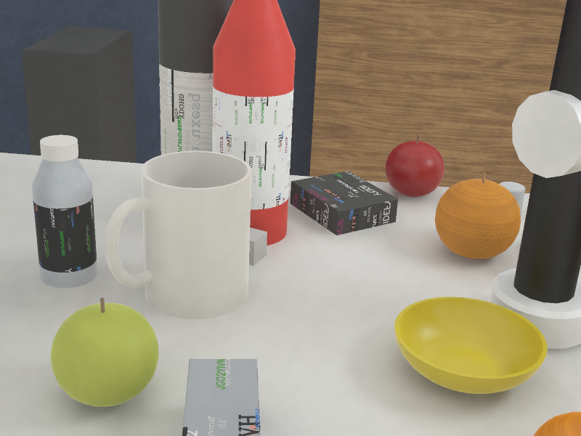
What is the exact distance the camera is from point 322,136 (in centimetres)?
266.5

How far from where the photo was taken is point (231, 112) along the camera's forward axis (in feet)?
2.363

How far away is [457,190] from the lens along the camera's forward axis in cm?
74.8

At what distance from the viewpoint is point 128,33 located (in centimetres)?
240.3

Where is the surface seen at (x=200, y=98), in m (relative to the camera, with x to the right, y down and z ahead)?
(-0.087, -0.116, 0.771)

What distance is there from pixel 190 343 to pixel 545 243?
0.284 meters

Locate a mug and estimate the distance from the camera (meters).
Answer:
(190, 234), 0.614 meters

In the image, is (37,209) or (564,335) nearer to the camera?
(564,335)

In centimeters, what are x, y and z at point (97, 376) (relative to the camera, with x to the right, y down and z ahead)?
(-12.3, 10.1, 50.3)

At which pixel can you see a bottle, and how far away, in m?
[64, 215], 0.655 m

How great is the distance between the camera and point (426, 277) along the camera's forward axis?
0.729 m

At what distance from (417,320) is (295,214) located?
0.859 feet

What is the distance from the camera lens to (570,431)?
444mm

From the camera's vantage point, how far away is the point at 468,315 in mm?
631

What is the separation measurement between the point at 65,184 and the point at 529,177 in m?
2.235

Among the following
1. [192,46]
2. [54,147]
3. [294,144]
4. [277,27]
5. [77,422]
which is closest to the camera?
[77,422]

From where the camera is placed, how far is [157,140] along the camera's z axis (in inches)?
113.40

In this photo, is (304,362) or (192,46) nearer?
(304,362)

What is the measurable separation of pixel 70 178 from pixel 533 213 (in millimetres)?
372
